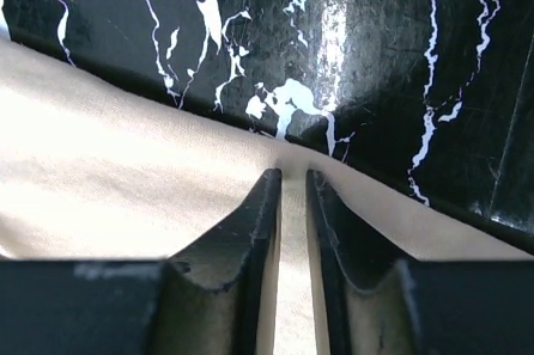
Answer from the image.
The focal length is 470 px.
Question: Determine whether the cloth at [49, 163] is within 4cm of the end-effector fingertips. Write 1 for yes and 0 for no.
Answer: 0

